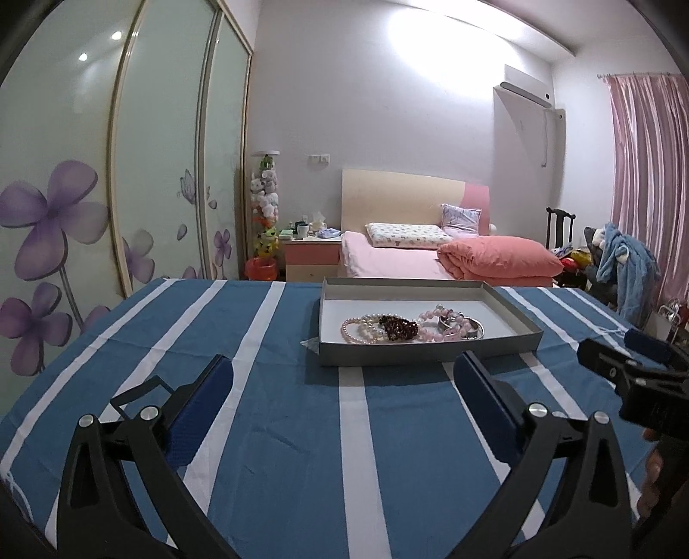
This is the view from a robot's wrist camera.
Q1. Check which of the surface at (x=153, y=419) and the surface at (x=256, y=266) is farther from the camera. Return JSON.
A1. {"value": "surface at (x=256, y=266)"}

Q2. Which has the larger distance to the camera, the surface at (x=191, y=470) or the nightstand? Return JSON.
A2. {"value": "nightstand"}

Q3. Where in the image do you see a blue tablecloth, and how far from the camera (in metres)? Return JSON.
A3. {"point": [280, 430], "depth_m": 0.21}

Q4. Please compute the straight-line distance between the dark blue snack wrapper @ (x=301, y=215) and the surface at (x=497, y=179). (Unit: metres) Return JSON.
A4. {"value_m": null}

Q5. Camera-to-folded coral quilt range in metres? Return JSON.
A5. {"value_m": 1.23}

